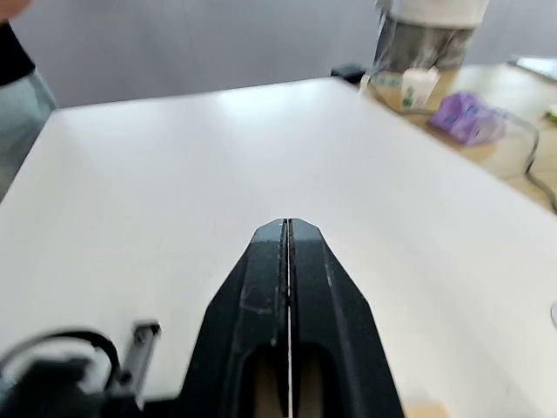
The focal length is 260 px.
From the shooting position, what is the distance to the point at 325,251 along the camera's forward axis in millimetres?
74

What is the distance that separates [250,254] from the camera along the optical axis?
2.90 inches

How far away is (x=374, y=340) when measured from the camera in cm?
5.9

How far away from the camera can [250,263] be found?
0.07m

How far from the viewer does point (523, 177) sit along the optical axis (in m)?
0.41

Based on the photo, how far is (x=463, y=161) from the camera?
1.333 ft
